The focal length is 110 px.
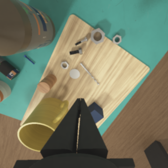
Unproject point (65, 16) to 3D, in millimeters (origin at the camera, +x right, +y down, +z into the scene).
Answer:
(-34, -130, 208)

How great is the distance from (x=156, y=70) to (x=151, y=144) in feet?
3.078

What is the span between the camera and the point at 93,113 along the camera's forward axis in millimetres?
256

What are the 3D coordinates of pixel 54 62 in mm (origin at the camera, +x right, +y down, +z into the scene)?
(-66, -49, 245)

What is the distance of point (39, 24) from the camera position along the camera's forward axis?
0.504ft

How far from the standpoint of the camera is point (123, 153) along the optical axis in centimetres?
135.0

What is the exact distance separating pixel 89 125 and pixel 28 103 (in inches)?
10.23

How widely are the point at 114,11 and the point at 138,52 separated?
0.311ft

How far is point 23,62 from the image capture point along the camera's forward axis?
0.831 ft

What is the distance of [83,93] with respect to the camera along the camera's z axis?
0.274 metres

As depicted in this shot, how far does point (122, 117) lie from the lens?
1105 millimetres

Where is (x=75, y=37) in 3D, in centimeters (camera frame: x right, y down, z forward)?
(-1.8, -9.6, 22.0)

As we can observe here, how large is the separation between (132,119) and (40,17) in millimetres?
1205

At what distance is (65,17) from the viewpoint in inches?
8.22

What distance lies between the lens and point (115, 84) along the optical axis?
0.843ft

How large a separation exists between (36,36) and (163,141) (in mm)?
1657

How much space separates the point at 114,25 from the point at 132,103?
3.175 feet

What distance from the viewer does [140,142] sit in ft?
4.096
